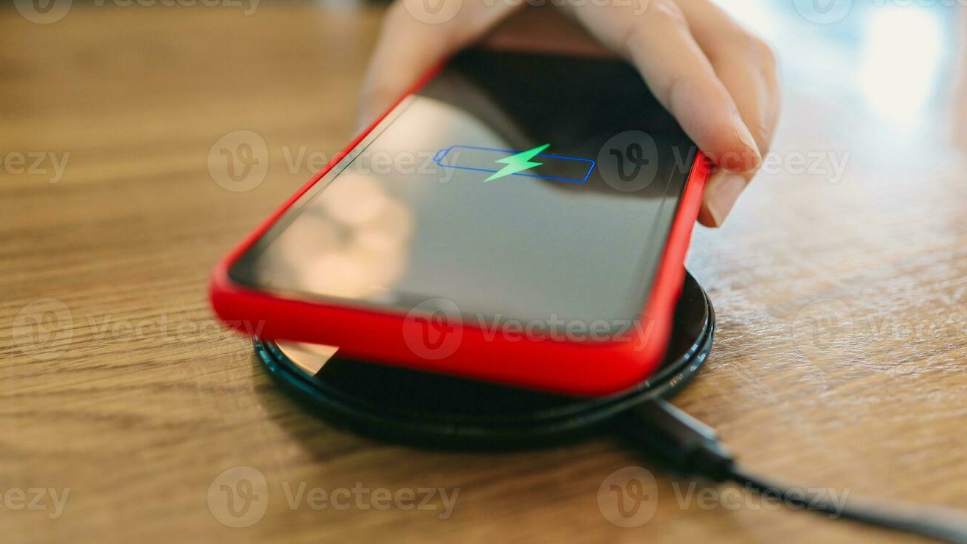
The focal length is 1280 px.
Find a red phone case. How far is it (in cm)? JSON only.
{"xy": [469, 338], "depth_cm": 21.3}
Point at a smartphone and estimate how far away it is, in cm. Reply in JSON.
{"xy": [490, 230], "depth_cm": 24.7}
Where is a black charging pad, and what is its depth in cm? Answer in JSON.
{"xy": [472, 399], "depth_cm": 22.7}
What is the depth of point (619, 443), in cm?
22.8
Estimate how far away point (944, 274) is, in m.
0.287
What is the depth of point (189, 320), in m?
0.266
